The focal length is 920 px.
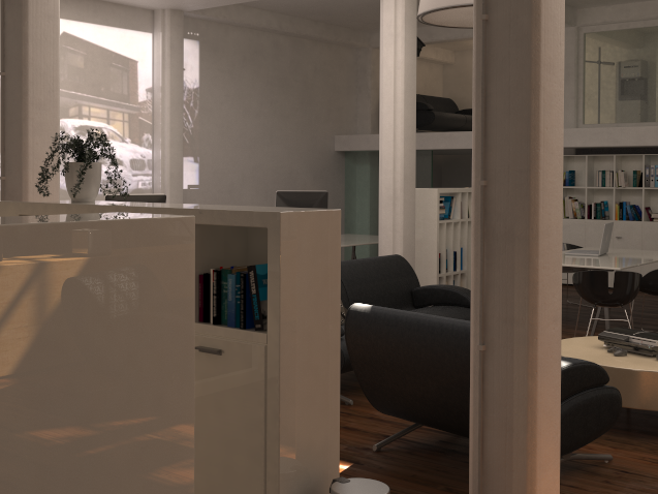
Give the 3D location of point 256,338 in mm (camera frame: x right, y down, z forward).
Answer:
(-384, 482, 4867)

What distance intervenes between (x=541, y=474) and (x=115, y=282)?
2843 mm

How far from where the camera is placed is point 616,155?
56.7 ft

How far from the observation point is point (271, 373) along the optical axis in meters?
4.82

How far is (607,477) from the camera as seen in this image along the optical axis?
667 cm

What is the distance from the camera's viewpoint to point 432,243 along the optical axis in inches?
544

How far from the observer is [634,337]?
8.22 metres

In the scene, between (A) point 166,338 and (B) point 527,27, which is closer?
(A) point 166,338

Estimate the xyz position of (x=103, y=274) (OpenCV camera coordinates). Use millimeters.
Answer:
(-944, 116, 3797)

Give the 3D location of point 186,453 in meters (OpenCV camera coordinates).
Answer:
(-0.66, 0.95, 4.26)

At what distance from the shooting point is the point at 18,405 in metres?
3.49

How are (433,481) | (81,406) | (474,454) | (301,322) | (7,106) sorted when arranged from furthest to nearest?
(7,106), (433,481), (474,454), (301,322), (81,406)

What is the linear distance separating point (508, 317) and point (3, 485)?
2963 millimetres

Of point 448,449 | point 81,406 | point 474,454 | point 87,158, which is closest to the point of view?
point 81,406

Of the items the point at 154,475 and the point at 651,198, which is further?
the point at 651,198

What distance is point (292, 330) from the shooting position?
4.86 meters

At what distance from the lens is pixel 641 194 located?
57.0ft

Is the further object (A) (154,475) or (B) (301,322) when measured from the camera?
(B) (301,322)

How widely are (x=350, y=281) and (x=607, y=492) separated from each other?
4392 mm

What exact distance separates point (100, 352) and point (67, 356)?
0.17m

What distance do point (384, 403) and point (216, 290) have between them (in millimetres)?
2436

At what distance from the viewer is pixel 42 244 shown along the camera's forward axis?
354cm

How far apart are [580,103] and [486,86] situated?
13.6 meters
